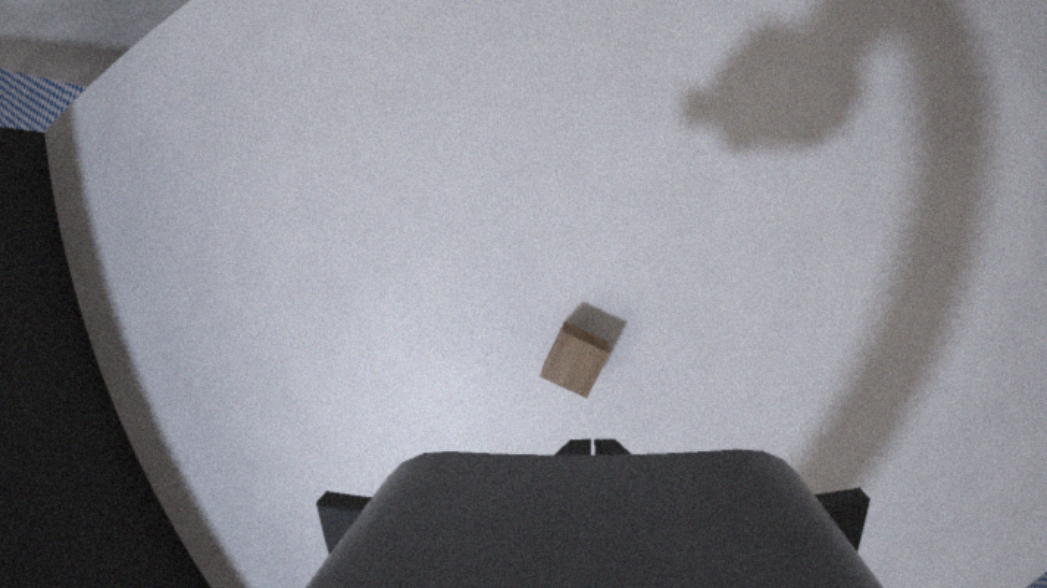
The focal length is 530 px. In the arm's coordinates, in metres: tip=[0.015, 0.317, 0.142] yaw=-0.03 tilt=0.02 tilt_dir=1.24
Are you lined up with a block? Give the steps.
Block: at (575, 359)
Spot straight below the gripper: (590, 307)
Offset right in the picture ≈ -0.010 m
Offset up in the picture ≈ -0.029 m
Picture right, in the arm's axes = (cos(yaw), sin(yaw)) = (cos(-0.03), sin(-0.03)) = (1.000, -0.030)
Picture up, in the arm's axes = (-sin(yaw), cos(yaw)) = (0.030, 1.000)
Move = offset right * picture right + offset up * picture up = -0.010 * (1.000, -0.030) + (-0.029) * (0.030, 1.000) = (-0.011, -0.029) m
Target = tip + move = (0.015, 0.317) + (-0.011, -0.029) = (0.004, 0.288) m
Length of the move = sqrt((-0.011)^2 + (-0.029)^2) = 0.031 m
Lined up (within 0.02 m)? 0.031 >= 0.02, so no
